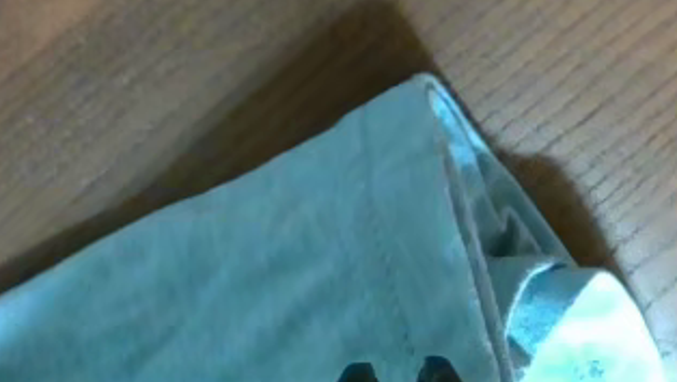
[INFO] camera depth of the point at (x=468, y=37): 15 cm.
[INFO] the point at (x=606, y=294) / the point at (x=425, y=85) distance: 7 cm.
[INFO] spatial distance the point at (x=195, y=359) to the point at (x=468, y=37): 10 cm.
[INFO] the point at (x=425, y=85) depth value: 16 cm.
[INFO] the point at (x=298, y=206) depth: 17 cm.
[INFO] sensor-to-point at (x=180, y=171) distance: 17 cm.
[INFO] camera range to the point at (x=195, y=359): 18 cm.
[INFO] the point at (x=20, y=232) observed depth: 18 cm.
